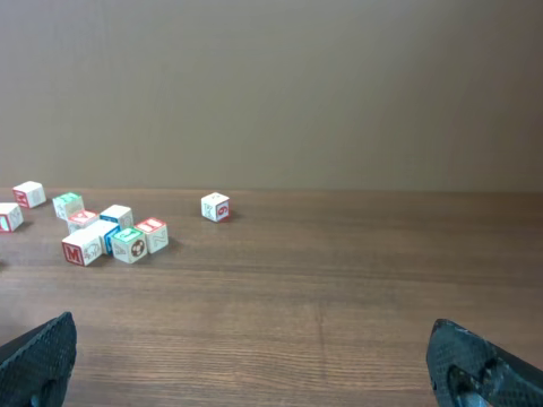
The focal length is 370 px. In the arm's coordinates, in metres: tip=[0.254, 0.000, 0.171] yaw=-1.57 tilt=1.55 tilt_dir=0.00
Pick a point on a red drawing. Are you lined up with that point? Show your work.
Red drawing: pixel (72, 252)
Spot straight below the gripper: below the picture
Offset right in the picture ~ -0.210 m
Offset up in the picture ~ 0.288 m
Picture right, in the arm's axes = (cos(yaw), sin(yaw)) = (cos(-1.57), sin(-1.57)) = (0.001, -1.000)
Picture up, in the arm's axes = (-sin(yaw), cos(yaw)) = (1.000, 0.001)
Move = offset right * picture right + offset up * picture up = -0.210 * (0.001, -1.000) + 0.288 * (1.000, 0.001) = (0.288, 0.210) m
Goal = tip + move = (0.254, 0.000) + (0.288, 0.210) = (0.542, 0.210) m
Length of the move = sqrt(0.288**2 + 0.210**2) = 0.356 m
Lined up (within 0.02 m)? 0.356 >= 0.02, so no
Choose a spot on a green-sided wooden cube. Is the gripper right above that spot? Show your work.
Green-sided wooden cube: pixel (128, 239)
Spot straight below the gripper: below the picture
Offset right in the picture ~ -0.145 m
Offset up in the picture ~ 0.297 m
Picture right, in the arm's axes = (cos(yaw), sin(yaw)) = (cos(-1.57), sin(-1.57)) = (0.001, -1.000)
Picture up, in the arm's axes = (-sin(yaw), cos(yaw)) = (1.000, 0.001)
Move = offset right * picture right + offset up * picture up = -0.145 * (0.001, -1.000) + 0.297 * (1.000, 0.001) = (0.297, 0.145) m
Goal = tip + move = (0.254, 0.000) + (0.297, 0.145) = (0.551, 0.145) m
Length of the move = sqrt(0.297**2 + 0.145**2) = 0.331 m
Lined up (within 0.02 m)? 0.331 >= 0.02, so no
